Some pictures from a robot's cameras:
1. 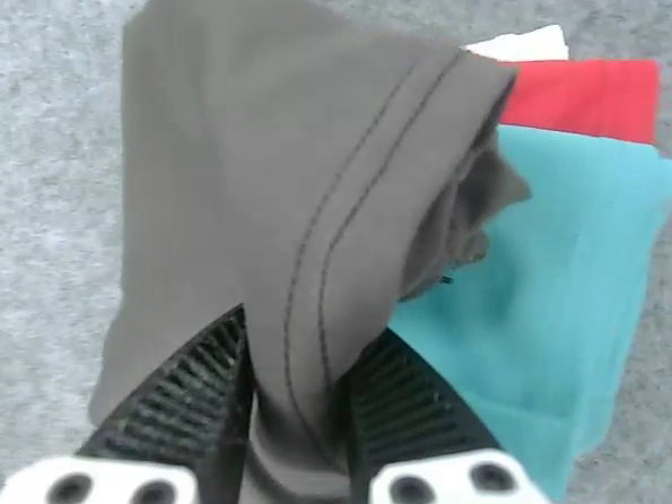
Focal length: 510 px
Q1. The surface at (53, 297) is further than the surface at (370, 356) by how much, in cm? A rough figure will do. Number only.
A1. 13

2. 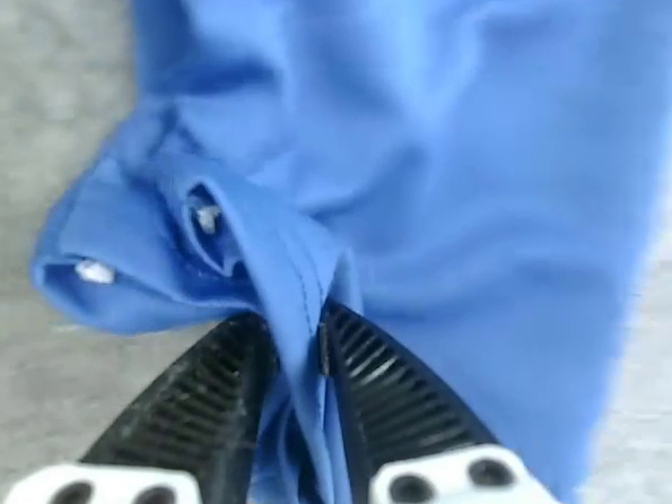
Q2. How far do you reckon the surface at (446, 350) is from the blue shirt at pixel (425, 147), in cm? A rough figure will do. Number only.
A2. 6

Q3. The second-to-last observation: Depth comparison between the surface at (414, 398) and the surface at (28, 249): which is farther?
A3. surface at (28, 249)

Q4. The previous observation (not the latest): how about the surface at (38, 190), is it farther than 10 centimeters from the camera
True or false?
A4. True

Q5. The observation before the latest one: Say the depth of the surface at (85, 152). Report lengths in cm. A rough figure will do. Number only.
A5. 22

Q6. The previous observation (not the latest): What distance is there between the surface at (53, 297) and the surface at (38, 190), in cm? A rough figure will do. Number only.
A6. 5

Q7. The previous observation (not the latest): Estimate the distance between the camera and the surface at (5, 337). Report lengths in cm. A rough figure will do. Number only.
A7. 24

